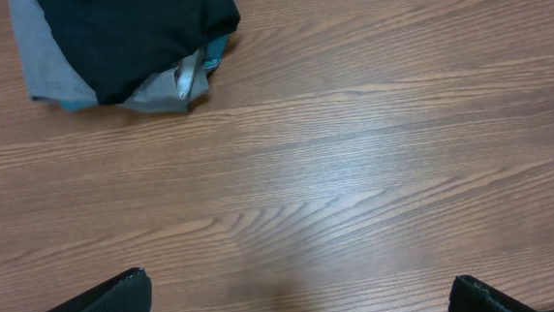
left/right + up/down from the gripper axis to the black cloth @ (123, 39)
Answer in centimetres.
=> Left: 21.4 centimetres, up: 5.4 centimetres
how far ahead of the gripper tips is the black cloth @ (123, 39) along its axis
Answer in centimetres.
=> Around 33.6 centimetres
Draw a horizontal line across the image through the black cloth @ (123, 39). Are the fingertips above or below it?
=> Below
